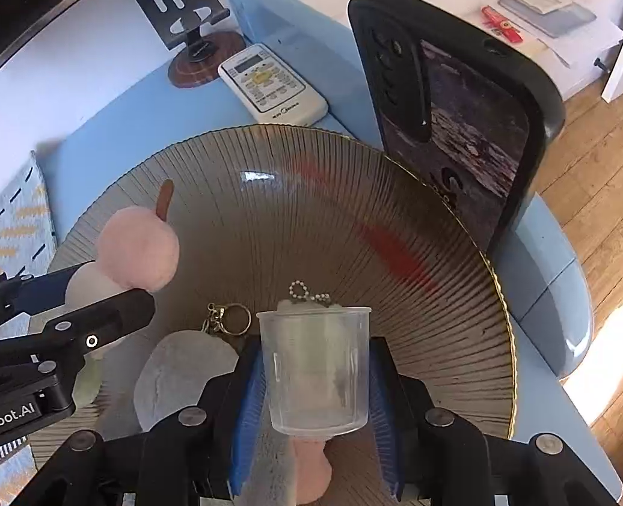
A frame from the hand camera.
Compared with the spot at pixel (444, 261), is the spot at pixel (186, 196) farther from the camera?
yes

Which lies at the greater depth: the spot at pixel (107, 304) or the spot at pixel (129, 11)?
spot at pixel (129, 11)

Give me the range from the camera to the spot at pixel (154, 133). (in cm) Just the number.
32.2

